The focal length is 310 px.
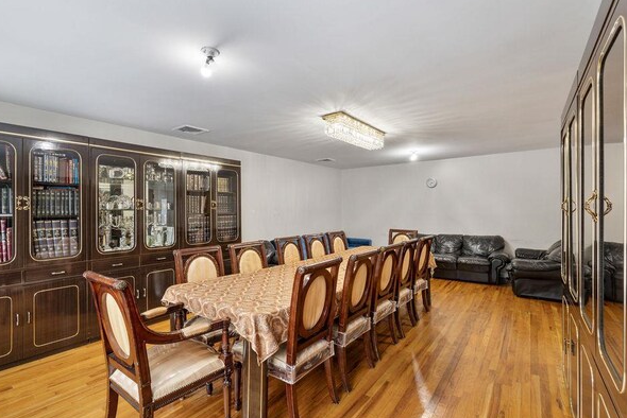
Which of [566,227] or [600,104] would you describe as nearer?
[600,104]

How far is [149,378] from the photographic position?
4.86 feet

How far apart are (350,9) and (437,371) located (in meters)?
2.70

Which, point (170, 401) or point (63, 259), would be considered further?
point (63, 259)

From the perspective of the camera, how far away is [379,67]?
2.19m

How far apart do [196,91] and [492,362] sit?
347 cm

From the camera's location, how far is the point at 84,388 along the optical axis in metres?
2.28

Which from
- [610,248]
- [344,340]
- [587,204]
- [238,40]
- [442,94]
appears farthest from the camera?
[442,94]

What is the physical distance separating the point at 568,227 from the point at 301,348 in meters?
2.06

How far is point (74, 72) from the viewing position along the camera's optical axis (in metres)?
2.21

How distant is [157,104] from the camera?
290 centimetres

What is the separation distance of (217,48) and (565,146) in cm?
255

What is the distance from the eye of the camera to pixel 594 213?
129 cm

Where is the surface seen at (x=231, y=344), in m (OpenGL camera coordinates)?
(-0.55, -0.90, -2.01)

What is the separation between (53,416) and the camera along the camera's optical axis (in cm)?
196

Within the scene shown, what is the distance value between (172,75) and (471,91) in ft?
7.97

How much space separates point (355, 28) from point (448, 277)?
523cm

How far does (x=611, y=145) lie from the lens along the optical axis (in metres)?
1.07

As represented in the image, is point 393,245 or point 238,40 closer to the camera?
point 238,40

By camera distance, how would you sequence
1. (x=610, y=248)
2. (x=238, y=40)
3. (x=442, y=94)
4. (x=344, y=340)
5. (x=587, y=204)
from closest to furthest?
(x=610, y=248) → (x=587, y=204) → (x=238, y=40) → (x=344, y=340) → (x=442, y=94)

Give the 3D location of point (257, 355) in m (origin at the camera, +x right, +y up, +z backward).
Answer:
(-0.31, -0.83, -1.70)

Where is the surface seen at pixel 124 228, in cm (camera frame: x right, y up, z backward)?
(-213, -22, -343)

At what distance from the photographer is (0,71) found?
218 centimetres
